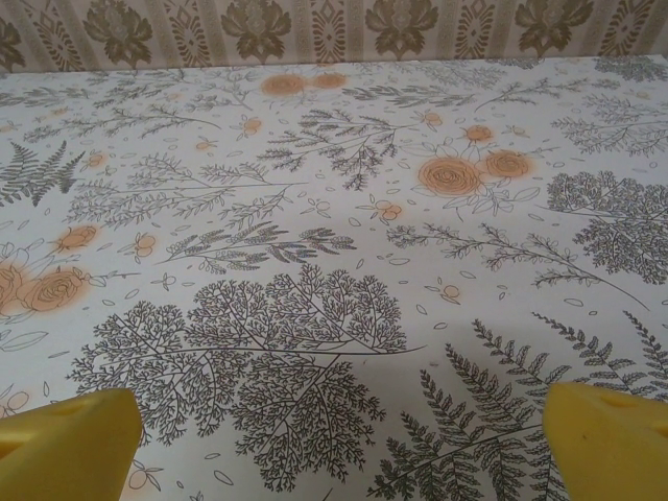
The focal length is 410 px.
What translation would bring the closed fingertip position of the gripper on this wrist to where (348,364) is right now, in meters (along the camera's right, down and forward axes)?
(0.004, 0.016, 0.090)

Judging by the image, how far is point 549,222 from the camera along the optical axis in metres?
0.235

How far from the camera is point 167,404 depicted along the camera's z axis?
175 millimetres

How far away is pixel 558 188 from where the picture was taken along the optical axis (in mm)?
255

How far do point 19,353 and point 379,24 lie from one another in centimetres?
38.9

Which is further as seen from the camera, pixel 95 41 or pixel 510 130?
pixel 95 41

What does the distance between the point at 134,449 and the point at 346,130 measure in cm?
26.0

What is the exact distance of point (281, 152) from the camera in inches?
11.53

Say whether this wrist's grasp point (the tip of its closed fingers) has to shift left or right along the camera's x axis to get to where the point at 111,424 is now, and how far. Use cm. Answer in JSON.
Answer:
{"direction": "left", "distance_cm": 4.8}

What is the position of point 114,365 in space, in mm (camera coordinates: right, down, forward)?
(-104, 54, 188)

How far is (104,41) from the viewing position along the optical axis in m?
0.418

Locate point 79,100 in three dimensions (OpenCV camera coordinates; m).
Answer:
(-0.231, -0.134, 0.362)

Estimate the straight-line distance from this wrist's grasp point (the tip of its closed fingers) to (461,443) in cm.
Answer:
9.1

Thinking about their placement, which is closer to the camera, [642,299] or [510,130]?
[642,299]

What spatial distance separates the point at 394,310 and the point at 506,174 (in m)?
0.132

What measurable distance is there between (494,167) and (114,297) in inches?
9.60

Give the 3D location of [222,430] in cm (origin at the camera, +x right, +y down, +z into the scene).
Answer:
(-4.7, 7.4, 16.7)

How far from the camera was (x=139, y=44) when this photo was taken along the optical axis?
41.9cm

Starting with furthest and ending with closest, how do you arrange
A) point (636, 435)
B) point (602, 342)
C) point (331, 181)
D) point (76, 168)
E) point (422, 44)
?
point (422, 44)
point (76, 168)
point (331, 181)
point (602, 342)
point (636, 435)

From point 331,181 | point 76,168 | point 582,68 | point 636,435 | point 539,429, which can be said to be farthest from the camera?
point 582,68

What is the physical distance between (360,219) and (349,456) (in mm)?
131

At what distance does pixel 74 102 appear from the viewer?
359 millimetres

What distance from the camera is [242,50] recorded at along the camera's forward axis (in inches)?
16.49

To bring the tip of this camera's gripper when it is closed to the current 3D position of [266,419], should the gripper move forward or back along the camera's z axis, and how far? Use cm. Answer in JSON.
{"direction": "forward", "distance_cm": 7.6}

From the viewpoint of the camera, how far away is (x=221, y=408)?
6.80 inches

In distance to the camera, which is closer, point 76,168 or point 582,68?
point 76,168

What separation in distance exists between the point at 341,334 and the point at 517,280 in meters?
0.095
